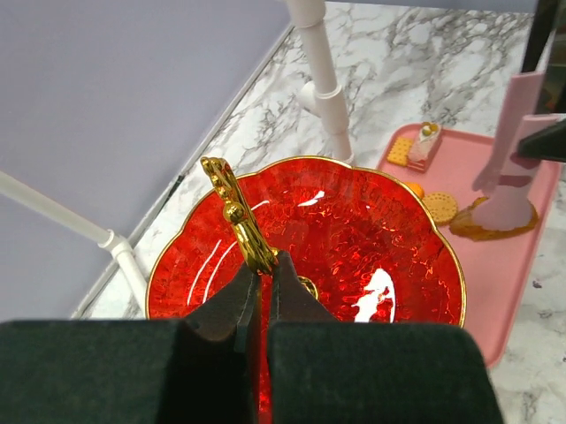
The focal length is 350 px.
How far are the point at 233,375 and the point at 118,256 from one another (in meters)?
0.587

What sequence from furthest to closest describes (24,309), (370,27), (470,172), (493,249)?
(370,27)
(24,309)
(470,172)
(493,249)

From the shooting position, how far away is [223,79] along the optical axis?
69.1 cm

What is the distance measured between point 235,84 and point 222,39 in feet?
0.297

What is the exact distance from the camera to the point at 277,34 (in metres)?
0.766

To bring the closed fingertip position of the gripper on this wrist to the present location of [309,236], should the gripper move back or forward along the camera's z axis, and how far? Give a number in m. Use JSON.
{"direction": "forward", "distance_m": 0.055}

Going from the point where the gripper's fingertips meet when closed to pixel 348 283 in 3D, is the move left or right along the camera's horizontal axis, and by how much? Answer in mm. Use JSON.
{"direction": "right", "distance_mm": 41}

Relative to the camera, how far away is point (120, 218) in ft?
2.016

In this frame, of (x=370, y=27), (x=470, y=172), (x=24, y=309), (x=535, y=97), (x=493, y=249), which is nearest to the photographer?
(x=535, y=97)

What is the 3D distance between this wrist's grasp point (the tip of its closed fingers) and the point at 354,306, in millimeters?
62

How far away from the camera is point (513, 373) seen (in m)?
0.367

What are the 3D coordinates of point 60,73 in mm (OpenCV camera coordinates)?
(-303, -192, 461)

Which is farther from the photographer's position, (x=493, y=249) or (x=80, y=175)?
(x=80, y=175)

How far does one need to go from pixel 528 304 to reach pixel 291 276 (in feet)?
1.304

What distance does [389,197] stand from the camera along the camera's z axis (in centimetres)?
18.9

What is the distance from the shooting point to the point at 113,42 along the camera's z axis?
501 mm

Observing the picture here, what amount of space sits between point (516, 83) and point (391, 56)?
43.0cm

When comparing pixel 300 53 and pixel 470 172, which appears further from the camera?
pixel 300 53

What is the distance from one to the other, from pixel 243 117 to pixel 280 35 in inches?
9.31

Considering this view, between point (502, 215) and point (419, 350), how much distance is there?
314mm

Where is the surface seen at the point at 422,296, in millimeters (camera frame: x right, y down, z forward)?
(67, 39, 169)

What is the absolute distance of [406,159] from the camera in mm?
511

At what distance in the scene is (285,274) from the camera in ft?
0.377

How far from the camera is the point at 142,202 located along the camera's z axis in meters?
0.639

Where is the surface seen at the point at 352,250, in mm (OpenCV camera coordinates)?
(37, 19, 194)

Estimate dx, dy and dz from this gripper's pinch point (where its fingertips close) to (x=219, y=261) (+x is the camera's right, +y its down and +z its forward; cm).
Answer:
(-3.3, 0.8, 5.7)

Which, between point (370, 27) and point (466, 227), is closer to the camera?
point (466, 227)
